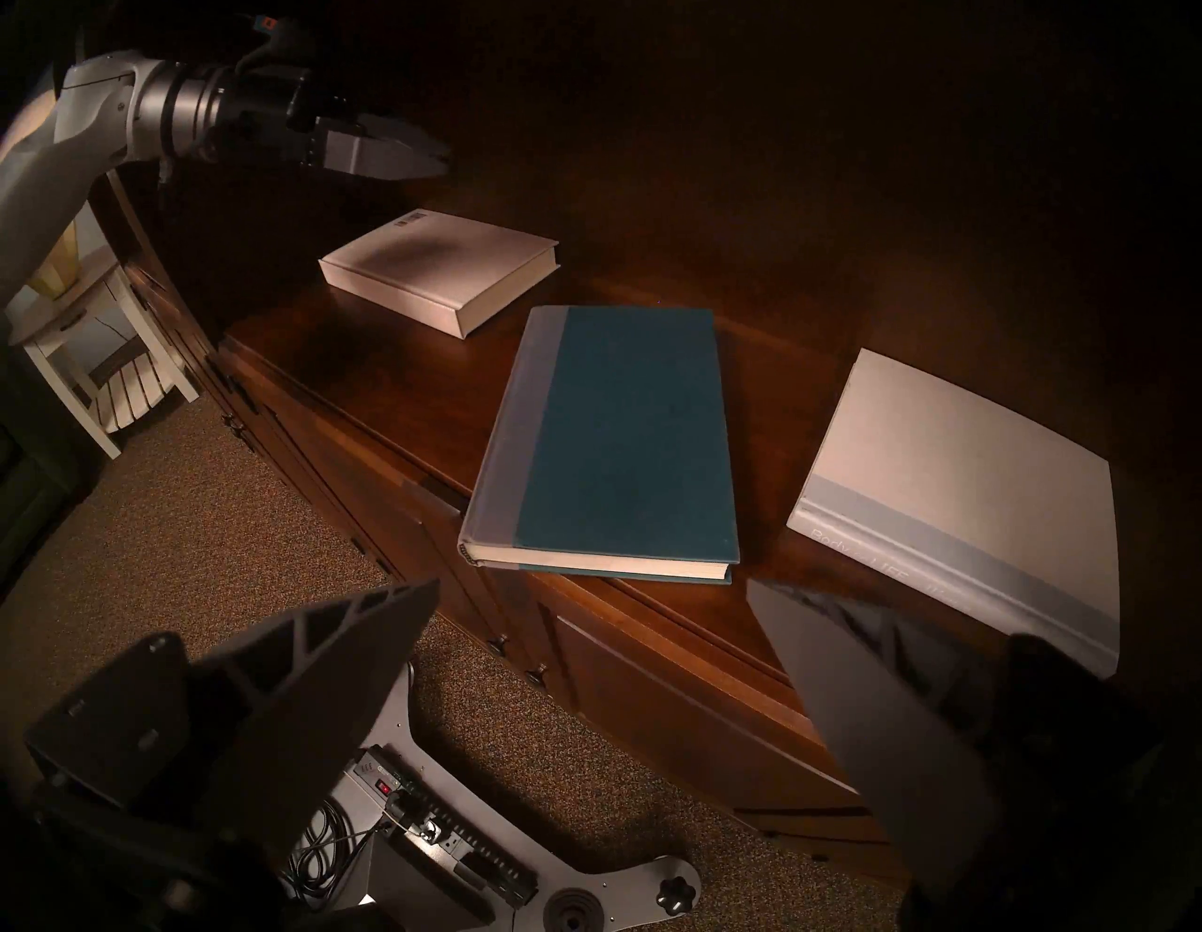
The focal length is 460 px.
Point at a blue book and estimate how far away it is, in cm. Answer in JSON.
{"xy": [624, 430], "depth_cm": 30.8}
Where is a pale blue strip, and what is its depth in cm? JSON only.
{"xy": [964, 550], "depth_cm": 25.2}
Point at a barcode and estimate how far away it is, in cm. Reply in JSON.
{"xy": [411, 218], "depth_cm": 55.0}
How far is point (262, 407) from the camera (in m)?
0.505
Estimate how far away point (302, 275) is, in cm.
52.8
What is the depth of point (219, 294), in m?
0.456
